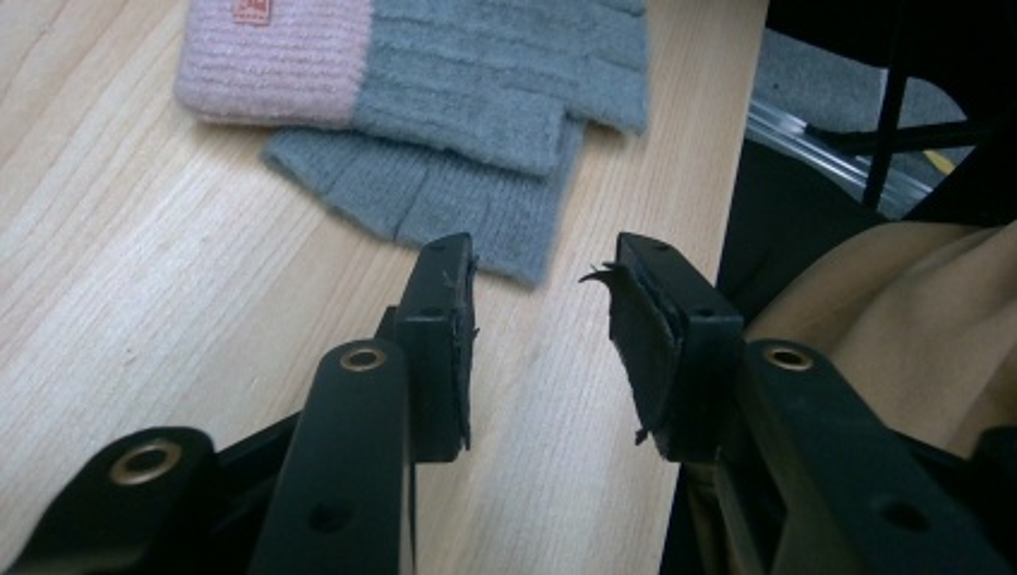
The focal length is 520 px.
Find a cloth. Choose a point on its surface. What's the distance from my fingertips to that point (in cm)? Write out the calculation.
Where the fingertips would meet: at (531, 265), depth ≈ 10.8 cm
Cloth: at (447, 75), depth ≈ 18.2 cm
Ahead = object depth - fingertip depth = 18.2 - 10.8 = 7.4 cm
Right of the fingertips ≈ -2.6 cm
Down from the fingertips ≈ -7.0 cm
Total distance = sqrt(ahead^2 + right^2 + down^2) = sqrt(7.4^2 + (-2.6)^2 + (-7.0)^2) = 10.5 cm
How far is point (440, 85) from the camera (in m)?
0.179
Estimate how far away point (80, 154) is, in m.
0.151
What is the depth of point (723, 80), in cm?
22.6
